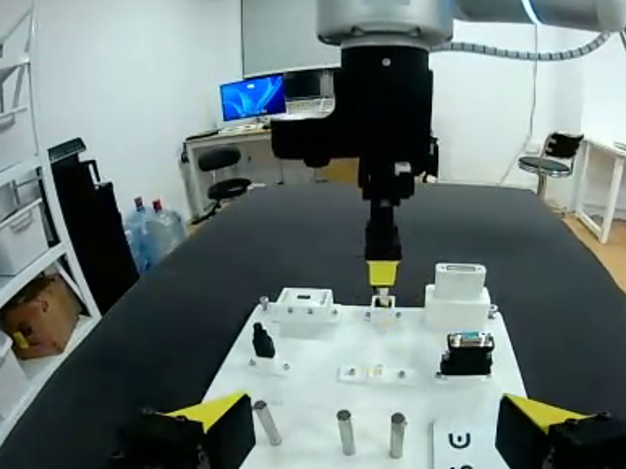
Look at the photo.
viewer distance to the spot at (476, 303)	0.27 m
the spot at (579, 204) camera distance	2.16 m
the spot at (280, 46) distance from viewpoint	3.06 m
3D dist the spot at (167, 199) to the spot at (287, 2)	2.23 m
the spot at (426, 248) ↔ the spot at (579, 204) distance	2.64 m
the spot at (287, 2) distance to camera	2.87 m
